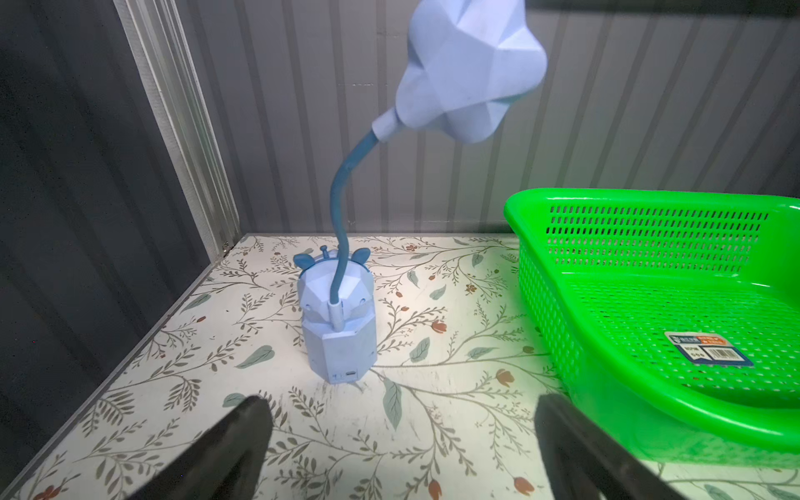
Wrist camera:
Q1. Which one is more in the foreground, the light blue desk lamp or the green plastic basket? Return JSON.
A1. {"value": "light blue desk lamp"}

